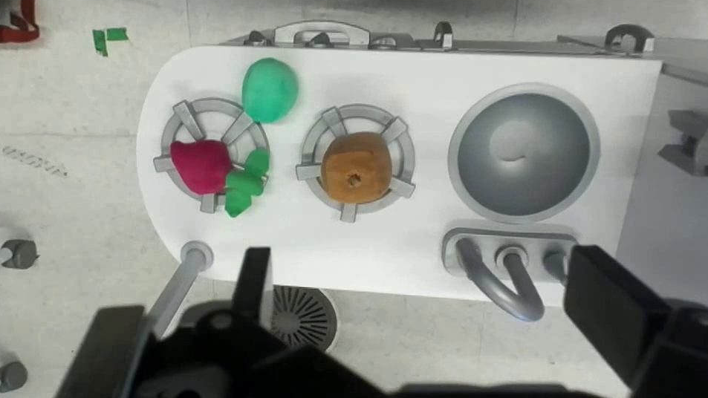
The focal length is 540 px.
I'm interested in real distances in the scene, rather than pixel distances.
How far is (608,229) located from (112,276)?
1.09 meters

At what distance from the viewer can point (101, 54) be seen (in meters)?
1.10

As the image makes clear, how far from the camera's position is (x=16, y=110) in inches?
45.49

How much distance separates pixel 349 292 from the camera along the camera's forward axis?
1.26m

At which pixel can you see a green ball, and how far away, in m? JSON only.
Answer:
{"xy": [269, 90], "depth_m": 0.566}

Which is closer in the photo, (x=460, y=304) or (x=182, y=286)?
(x=182, y=286)

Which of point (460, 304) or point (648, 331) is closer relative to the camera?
point (648, 331)

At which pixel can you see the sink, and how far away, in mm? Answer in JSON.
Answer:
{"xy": [522, 153], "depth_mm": 639}

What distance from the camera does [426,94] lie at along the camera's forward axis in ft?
2.02

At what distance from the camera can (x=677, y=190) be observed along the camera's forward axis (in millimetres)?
536

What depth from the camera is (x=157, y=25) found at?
1071mm

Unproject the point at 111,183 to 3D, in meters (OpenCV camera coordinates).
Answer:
(-0.541, -0.036, 1.194)

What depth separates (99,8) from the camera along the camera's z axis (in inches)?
42.07

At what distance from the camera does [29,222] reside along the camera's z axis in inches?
49.16

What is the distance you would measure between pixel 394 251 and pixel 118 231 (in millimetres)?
814

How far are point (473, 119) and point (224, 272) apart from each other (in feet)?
1.20

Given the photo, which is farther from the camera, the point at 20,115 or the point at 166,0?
the point at 20,115

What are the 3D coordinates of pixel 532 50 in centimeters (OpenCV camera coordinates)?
(20.4, -17.0, 64.1)

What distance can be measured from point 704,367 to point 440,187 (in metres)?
0.55
